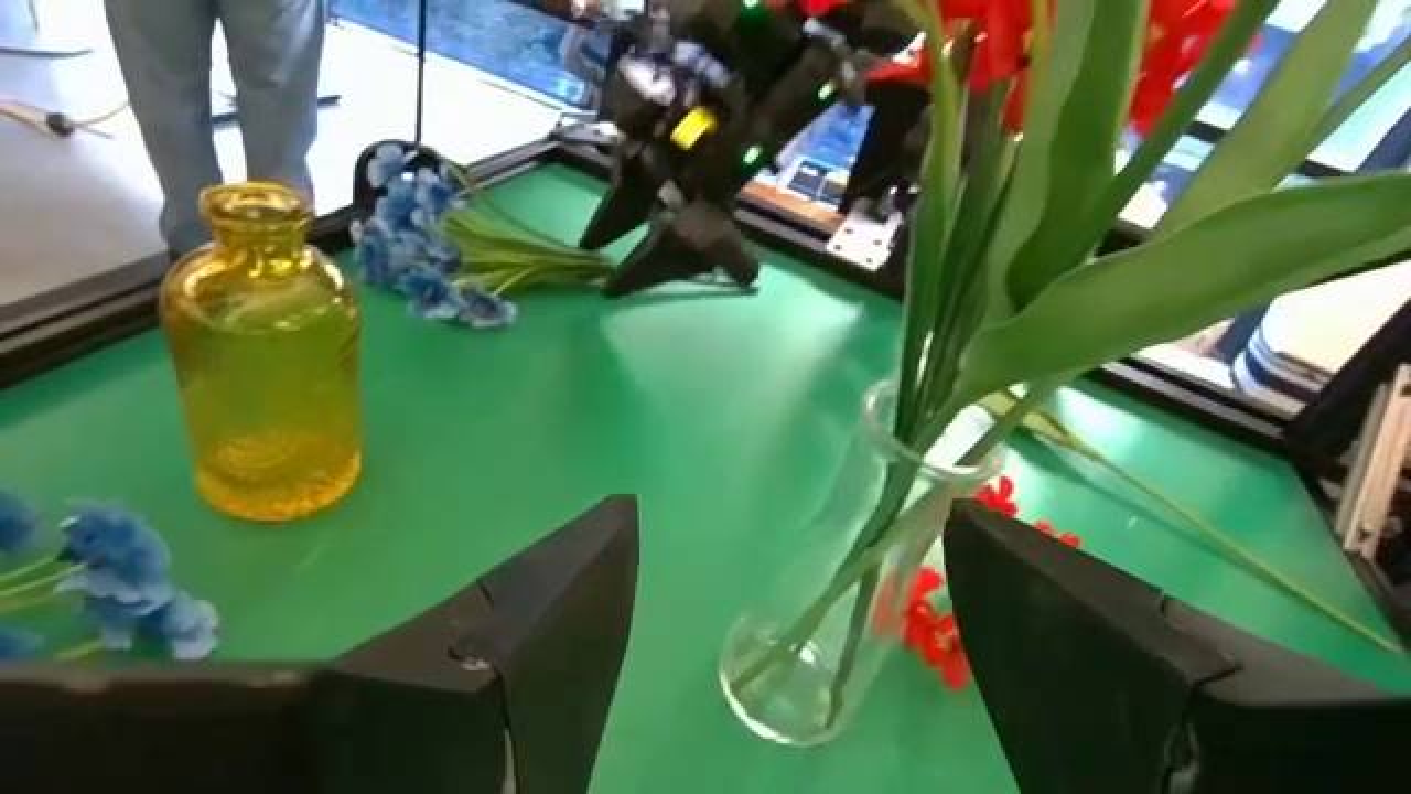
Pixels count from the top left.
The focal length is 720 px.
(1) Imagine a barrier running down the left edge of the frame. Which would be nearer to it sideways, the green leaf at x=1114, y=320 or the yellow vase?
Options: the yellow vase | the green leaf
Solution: the yellow vase
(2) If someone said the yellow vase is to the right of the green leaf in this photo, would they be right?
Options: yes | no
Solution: no
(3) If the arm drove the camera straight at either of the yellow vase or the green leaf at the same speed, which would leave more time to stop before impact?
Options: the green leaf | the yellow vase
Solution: the yellow vase
